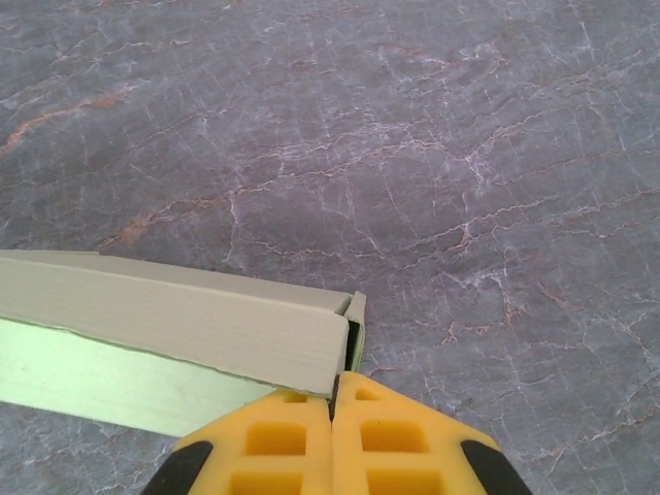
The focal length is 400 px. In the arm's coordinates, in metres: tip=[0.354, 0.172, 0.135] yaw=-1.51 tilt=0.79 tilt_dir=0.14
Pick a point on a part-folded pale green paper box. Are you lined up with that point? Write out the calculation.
Part-folded pale green paper box: at (131, 342)
Going straight down, the gripper lands at: (353, 388)
Gap right in the picture ≈ -0.046 m
Gap up in the picture ≈ 0.011 m
Picture right, in the arm's axes = (cos(yaw), sin(yaw)) = (cos(-1.51), sin(-1.51)) = (0.061, -0.998)
Picture up, in the arm's axes = (-sin(yaw), cos(yaw)) = (0.998, 0.061)
Move = gap right × picture right + gap up × picture up = -0.046 × (0.061, -0.998) + 0.011 × (0.998, 0.061) = (0.008, 0.047) m
New position = tip + move = (0.354, 0.172) + (0.008, 0.047) = (0.362, 0.219) m
Distance to move = √(0.008² + 0.047²) = 0.048 m
Lined up (within 0.02 m)? 0.048 ≥ 0.02, so no
